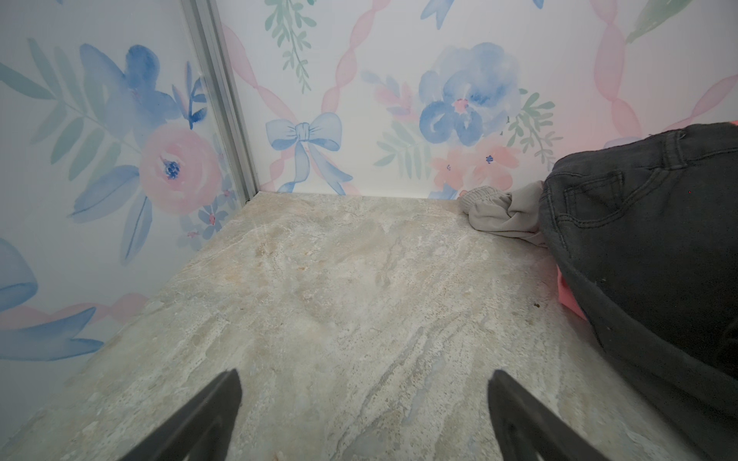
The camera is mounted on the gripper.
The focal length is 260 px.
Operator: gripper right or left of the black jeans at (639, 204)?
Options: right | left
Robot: left
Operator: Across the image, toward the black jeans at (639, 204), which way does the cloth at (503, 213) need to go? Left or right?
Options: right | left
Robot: right
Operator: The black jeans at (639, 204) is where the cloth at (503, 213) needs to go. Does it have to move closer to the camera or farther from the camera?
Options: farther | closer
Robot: closer
